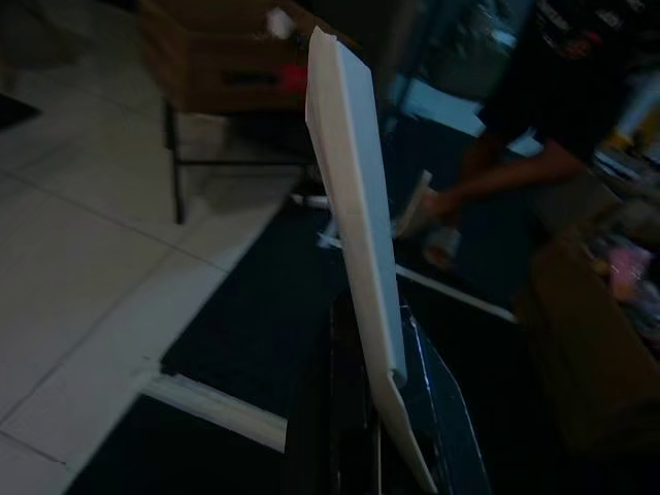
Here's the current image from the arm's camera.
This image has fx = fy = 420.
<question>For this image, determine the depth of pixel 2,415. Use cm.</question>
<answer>75.2 cm</answer>
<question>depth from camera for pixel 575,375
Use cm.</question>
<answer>97.0 cm</answer>
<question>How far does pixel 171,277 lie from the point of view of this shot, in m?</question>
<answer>1.041 m</answer>
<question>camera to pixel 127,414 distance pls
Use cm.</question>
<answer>78.9 cm</answer>
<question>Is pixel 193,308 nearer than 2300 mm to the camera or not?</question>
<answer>yes</answer>
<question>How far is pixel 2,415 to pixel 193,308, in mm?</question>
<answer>388 mm</answer>
